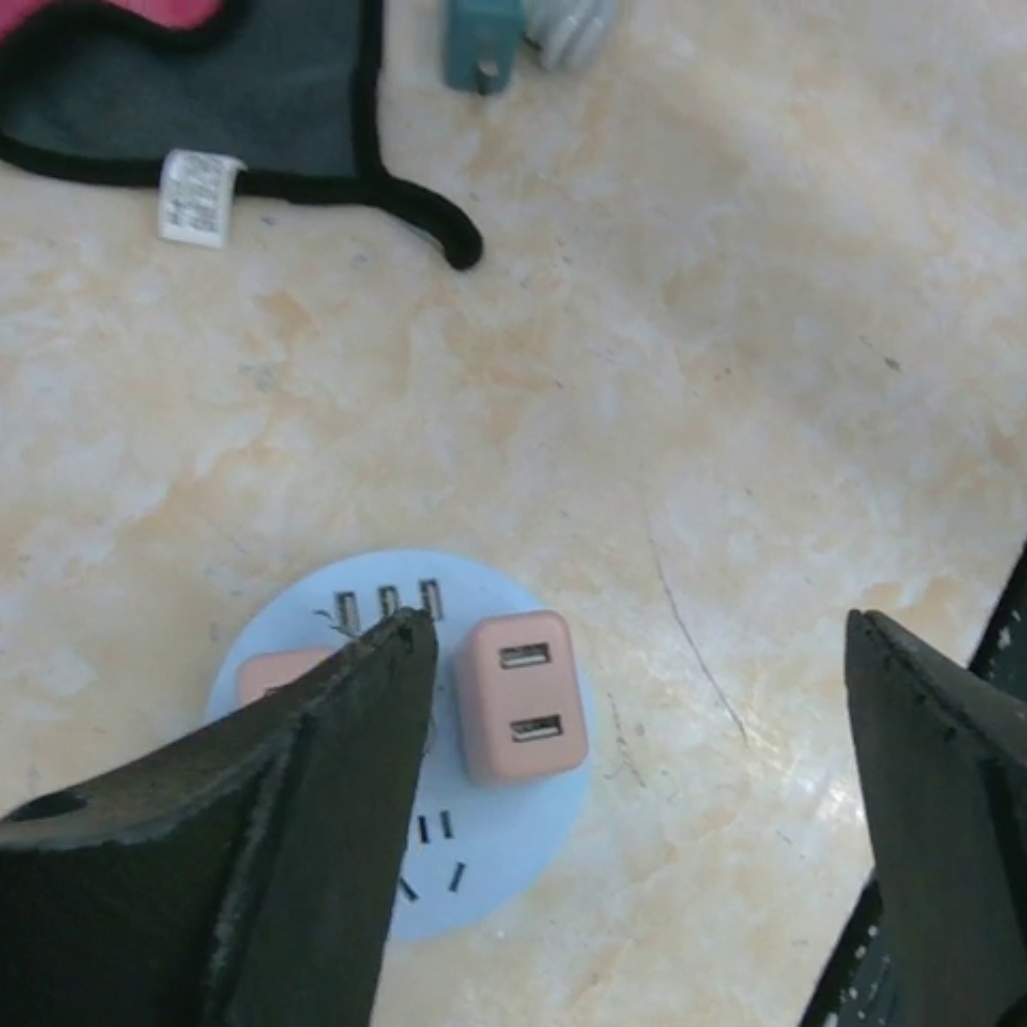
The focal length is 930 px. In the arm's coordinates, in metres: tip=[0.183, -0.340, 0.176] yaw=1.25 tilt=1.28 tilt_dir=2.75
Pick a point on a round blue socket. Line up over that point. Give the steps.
Round blue socket: at (486, 833)
Spot straight below the gripper: (557, 726)
Error right in the image: about -0.012 m
Error up in the image: about -0.022 m
Image right, in the arm's axes = (cos(yaw), sin(yaw)) = (cos(1.25), sin(1.25)) = (0.315, 0.949)
Image up, in the arm's axes = (-sin(yaw), cos(yaw)) = (-0.949, 0.315)
Move = error right * image right + error up * image up = -0.012 * (0.315, 0.949) + (-0.022) * (-0.949, 0.315) = (0.017, -0.018) m
Goal = tip + move = (0.183, -0.340) + (0.017, -0.018) = (0.200, -0.358) m
Length of the move = sqrt(0.017^2 + (-0.018)^2) = 0.025 m
Already lined up (within 0.02 m)? 0.025 >= 0.02, so no
